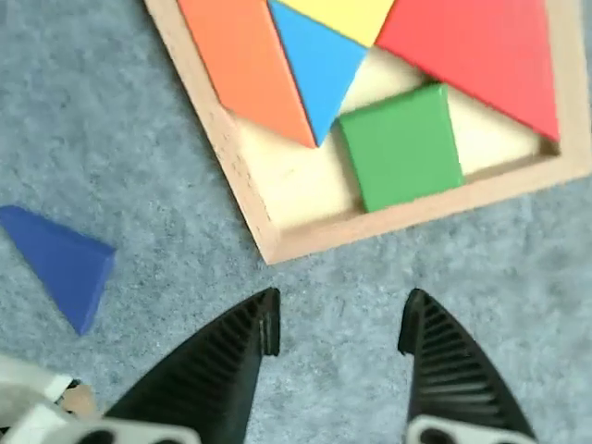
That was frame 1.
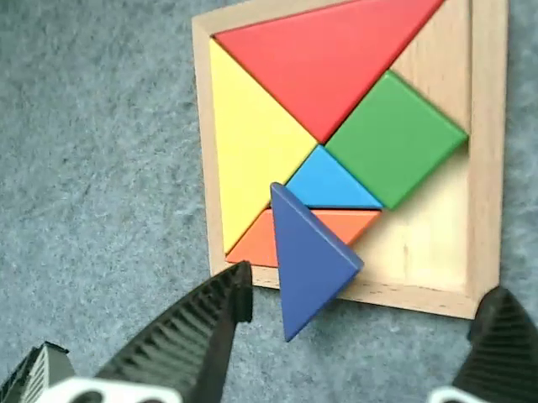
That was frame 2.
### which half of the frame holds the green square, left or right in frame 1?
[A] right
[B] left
[A] right

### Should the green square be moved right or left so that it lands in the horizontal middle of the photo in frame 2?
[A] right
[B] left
[B] left

